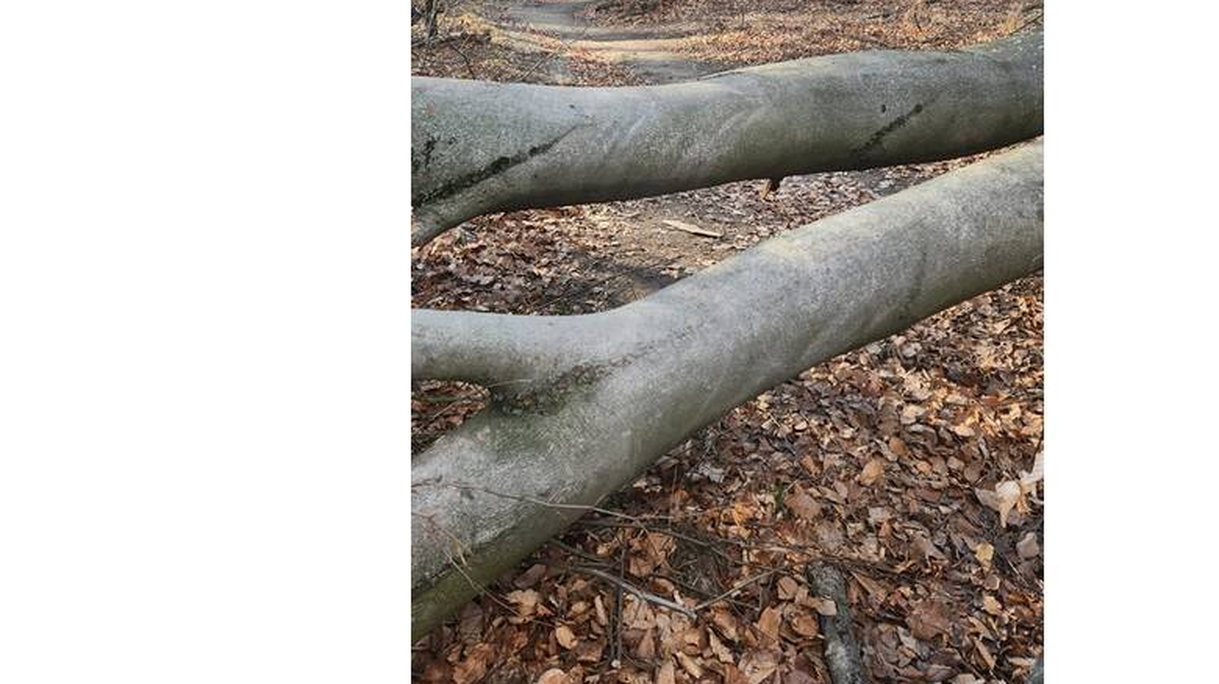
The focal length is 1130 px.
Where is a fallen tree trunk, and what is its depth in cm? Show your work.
Pixel: (682, 363)
Opposite edges: (413, 505), (1041, 175)
Size in the image = sqrt((1041 - 413)^2 + (505 - 175)^2) = 709 px
Actual size: about 125.1 cm
Distance from the camera = focal length * actual size / size in the image = 1130 * 125.1 / 709 = 199.4 cm
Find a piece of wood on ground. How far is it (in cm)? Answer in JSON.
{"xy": [843, 653], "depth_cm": 184.6}
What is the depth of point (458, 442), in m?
1.939
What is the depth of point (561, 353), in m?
1.955
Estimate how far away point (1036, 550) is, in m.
1.948
